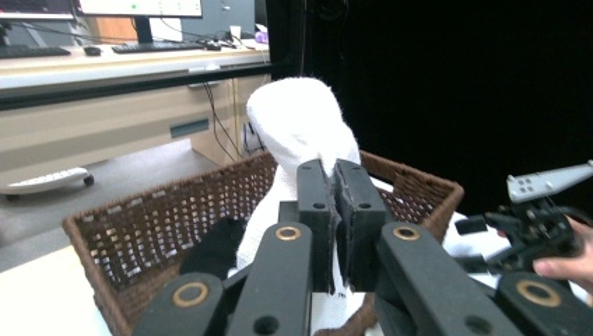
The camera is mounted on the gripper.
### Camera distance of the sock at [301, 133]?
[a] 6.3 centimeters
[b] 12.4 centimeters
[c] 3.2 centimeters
[b] 12.4 centimeters

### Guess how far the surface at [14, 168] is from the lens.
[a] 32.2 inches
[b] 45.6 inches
[b] 45.6 inches

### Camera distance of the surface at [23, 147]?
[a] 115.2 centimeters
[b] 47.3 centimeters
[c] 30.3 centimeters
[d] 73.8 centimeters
[a] 115.2 centimeters

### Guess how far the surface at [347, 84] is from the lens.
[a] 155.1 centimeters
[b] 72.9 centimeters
[a] 155.1 centimeters

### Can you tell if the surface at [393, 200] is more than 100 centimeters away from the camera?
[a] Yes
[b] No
[b] No

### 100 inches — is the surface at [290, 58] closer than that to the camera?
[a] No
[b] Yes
[b] Yes

